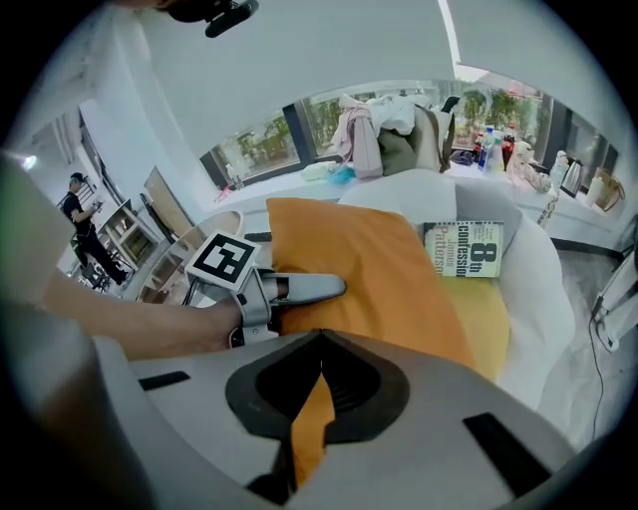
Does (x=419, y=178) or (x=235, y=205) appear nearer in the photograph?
(x=419, y=178)

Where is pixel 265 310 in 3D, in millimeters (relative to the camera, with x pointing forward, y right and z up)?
(131, -53, -51)

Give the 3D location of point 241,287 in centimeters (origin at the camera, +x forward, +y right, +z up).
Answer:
(12.5, -7.2, -2.9)

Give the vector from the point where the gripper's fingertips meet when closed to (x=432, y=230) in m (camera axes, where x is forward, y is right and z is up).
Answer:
(0.297, 0.346, 0.129)

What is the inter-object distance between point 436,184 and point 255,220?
3.460ft

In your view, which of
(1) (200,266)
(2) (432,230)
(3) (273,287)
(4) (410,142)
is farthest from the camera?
(4) (410,142)

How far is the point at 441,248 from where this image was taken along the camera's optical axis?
398mm

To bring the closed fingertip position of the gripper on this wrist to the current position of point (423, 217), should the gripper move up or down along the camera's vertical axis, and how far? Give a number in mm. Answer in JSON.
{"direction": "up", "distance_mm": 175}

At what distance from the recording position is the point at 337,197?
715 mm

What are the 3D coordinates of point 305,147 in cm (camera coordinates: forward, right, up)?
(77.3, -9.9, 63.0)

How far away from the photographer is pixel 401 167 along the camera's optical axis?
50.3cm

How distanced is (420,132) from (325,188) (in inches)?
18.46

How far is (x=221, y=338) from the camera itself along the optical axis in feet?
0.385

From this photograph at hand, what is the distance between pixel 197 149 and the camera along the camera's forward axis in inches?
32.92

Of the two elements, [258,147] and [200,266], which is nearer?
[200,266]

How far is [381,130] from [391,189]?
239 mm

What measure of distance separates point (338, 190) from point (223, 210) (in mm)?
891

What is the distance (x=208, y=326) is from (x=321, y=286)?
0.126 m

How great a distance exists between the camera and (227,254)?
135mm

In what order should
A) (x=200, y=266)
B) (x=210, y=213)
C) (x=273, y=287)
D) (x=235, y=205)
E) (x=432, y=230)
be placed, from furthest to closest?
(x=210, y=213)
(x=235, y=205)
(x=432, y=230)
(x=273, y=287)
(x=200, y=266)

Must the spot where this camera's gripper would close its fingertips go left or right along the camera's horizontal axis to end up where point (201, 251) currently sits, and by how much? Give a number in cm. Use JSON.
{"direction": "left", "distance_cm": 11.1}

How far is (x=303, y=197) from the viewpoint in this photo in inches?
30.28

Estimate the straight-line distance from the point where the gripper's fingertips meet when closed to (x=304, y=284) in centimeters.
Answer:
6.9

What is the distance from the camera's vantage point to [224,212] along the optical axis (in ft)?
2.013

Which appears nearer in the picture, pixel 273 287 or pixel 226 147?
pixel 273 287

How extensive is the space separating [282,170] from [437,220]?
0.980 meters

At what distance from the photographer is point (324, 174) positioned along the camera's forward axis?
68.9cm
